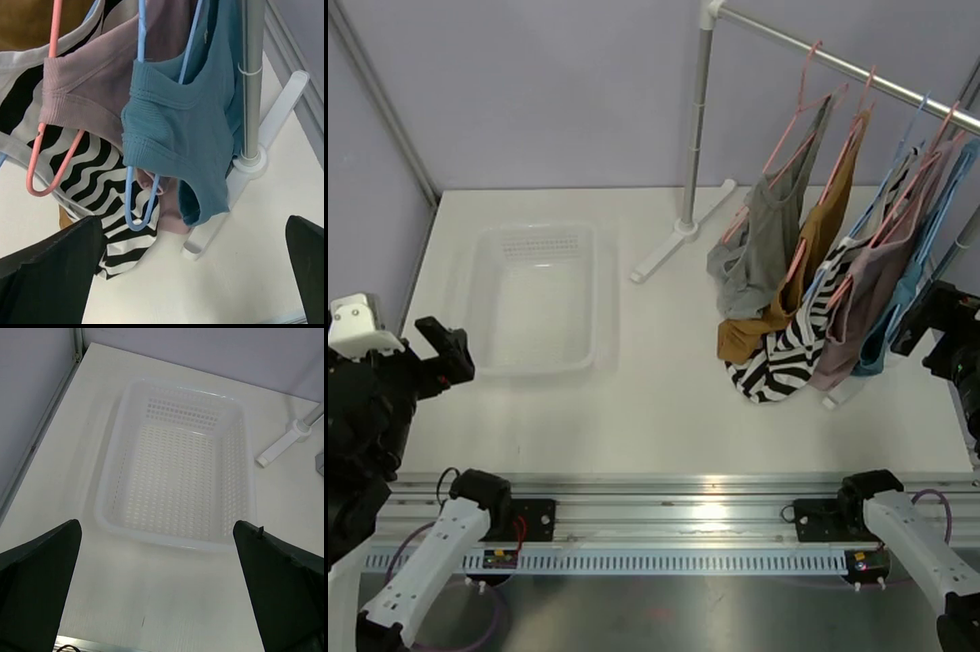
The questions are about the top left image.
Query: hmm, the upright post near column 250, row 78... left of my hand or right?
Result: right
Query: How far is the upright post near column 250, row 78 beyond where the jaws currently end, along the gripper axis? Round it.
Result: 19 cm
